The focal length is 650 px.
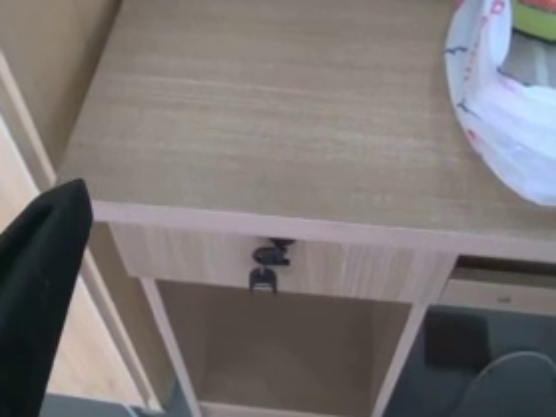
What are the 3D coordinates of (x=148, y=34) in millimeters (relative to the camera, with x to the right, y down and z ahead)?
(-119, -157, 612)

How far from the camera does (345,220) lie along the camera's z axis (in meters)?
0.499

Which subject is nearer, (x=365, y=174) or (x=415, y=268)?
(x=365, y=174)

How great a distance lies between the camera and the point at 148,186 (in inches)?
20.14

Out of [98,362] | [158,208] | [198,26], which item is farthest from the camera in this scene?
[98,362]

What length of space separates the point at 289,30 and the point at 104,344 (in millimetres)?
469

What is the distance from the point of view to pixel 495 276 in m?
0.581

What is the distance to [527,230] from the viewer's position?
49.7 cm

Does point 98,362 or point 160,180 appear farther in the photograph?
point 98,362

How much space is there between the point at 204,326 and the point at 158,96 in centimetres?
52.5

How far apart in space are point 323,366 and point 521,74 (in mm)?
610

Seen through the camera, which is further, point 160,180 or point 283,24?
point 283,24

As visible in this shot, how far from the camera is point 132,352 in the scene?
90.9 centimetres

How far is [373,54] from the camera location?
0.603 metres

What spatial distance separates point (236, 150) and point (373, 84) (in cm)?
13.9

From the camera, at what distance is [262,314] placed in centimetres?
109.8

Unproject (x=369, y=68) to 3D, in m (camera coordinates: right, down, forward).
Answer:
(0.080, -0.122, 0.592)

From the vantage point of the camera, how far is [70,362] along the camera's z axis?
0.925 metres

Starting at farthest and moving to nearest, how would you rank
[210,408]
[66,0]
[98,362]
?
[210,408] → [98,362] → [66,0]

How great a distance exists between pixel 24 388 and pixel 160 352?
962mm

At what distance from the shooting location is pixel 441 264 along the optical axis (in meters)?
0.561

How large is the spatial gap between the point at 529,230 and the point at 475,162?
0.071m

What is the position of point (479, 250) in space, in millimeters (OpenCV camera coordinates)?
(152, 32, 506)
